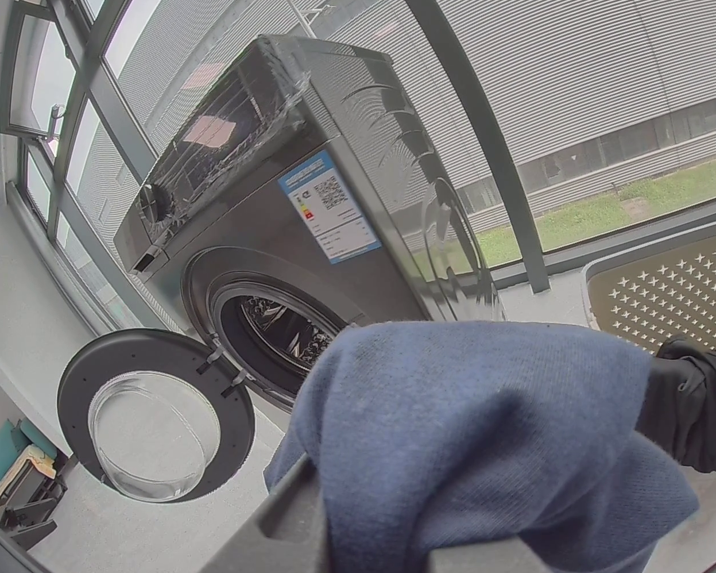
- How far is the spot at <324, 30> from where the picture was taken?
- 77.9 centimetres
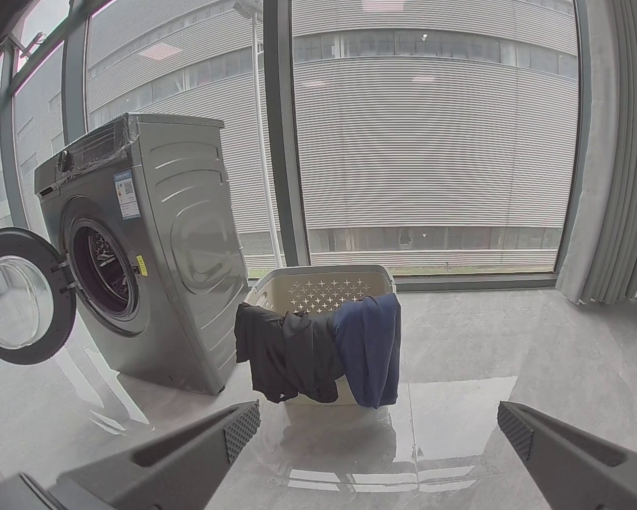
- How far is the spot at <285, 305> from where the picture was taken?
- 84.2 centimetres
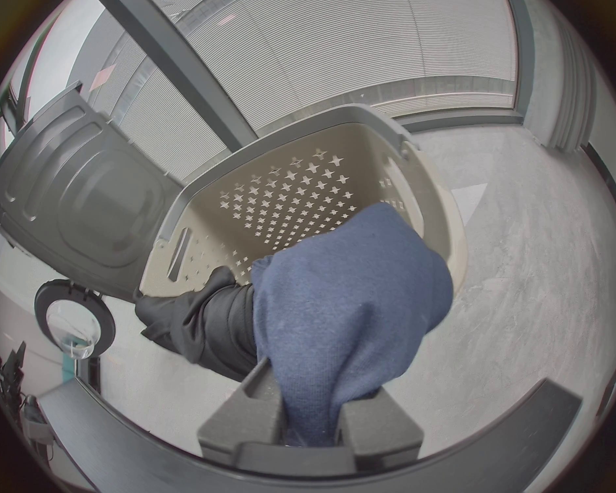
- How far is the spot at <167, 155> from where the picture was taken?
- 71.3 centimetres
